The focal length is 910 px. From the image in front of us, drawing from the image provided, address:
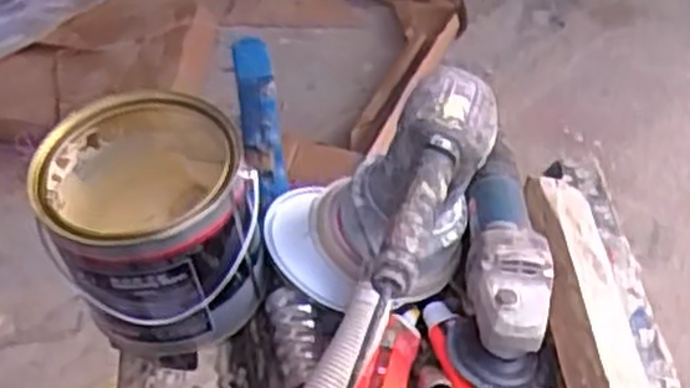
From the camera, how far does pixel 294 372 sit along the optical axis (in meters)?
0.747

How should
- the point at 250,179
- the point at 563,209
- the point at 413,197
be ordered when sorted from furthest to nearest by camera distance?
the point at 563,209, the point at 250,179, the point at 413,197

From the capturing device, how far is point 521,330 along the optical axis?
2.374ft

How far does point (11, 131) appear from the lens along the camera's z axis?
2645mm

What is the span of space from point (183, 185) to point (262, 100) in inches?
4.21

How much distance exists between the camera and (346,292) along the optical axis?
801 mm

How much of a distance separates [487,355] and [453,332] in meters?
0.043

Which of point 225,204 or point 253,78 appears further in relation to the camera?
point 253,78

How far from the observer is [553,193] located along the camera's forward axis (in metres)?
0.850

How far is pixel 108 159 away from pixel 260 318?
0.195m

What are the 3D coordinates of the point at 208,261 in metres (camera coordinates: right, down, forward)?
(-0.118, 0.060, 0.808)

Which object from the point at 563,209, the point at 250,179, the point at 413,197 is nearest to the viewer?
the point at 413,197

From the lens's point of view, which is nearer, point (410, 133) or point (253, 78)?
point (410, 133)

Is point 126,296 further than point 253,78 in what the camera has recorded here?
No

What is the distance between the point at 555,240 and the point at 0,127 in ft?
7.170

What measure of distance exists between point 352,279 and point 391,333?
6.0cm

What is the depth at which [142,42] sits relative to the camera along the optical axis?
289.9cm

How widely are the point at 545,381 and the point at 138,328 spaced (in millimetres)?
344

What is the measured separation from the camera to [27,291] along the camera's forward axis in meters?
2.184

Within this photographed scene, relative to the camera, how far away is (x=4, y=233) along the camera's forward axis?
2278 mm

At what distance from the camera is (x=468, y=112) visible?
732 mm

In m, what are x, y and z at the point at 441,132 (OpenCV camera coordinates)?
(0.076, -0.048, 0.711)

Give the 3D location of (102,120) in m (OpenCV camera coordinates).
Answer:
(-0.196, -0.059, 0.773)
